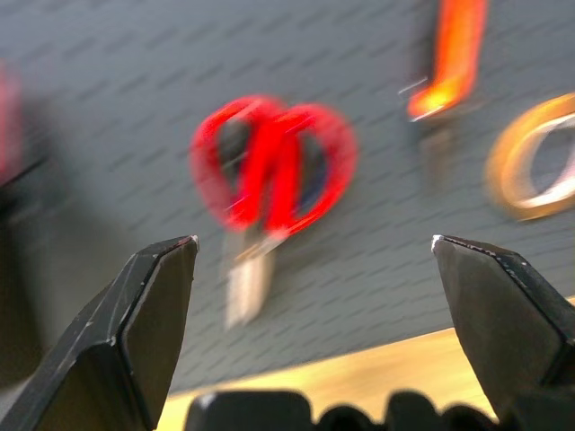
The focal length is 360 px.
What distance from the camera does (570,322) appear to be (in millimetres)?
63

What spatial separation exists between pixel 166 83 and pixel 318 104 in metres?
0.10

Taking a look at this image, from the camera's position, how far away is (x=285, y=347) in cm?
35.3

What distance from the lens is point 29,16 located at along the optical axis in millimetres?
204

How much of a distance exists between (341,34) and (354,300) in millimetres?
233

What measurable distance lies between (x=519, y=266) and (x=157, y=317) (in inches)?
3.07

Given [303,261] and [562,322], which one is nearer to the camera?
[562,322]

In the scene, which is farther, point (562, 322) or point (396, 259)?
point (396, 259)

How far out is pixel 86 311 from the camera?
0.07 metres

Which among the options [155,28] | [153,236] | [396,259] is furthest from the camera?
[396,259]

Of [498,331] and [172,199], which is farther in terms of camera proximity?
[172,199]

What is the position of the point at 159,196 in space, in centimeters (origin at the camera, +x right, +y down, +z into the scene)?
(-9.2, -1.5, 25.6)

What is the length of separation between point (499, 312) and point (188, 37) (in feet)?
0.72

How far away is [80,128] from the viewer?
9.17 inches

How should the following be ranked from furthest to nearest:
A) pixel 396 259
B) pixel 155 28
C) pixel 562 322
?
pixel 396 259 → pixel 155 28 → pixel 562 322

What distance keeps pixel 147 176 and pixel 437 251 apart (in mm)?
207

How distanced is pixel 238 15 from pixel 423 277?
278 mm

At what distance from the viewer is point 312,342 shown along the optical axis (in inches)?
14.04

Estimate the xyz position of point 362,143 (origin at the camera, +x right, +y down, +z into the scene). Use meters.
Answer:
(0.055, -0.054, 0.259)

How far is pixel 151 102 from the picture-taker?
0.755 ft

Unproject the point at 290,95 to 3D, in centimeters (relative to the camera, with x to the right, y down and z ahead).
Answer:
(0.2, -8.1, 23.6)

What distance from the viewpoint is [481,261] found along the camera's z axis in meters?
0.08

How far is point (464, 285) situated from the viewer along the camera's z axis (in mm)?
91
